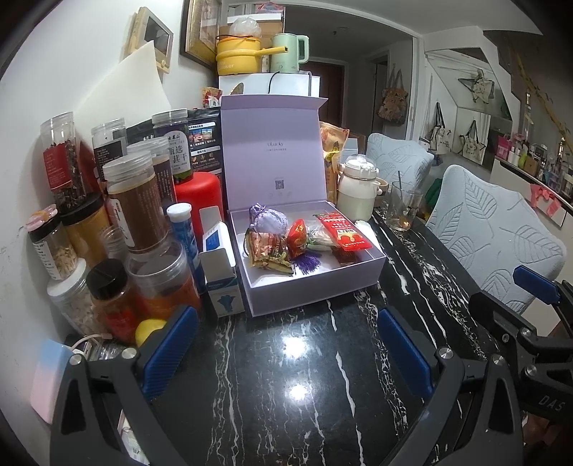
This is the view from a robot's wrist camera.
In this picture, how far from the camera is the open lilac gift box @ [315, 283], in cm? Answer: Approx. 30.4 cm
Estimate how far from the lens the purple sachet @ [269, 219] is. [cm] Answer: Approx. 39.8 cm
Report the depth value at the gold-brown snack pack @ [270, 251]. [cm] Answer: Approx. 36.5 cm
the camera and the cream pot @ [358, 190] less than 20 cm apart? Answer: No
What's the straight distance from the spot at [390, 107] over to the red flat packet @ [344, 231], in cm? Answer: Approx. 227.9 cm
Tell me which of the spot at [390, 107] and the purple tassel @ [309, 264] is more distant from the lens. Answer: The spot at [390, 107]
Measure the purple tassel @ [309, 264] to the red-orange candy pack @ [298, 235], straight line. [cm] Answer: Approx. 5.6 cm
